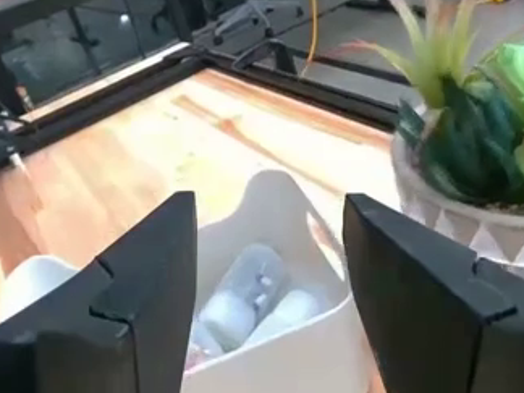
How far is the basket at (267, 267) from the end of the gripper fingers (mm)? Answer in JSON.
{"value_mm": 258}

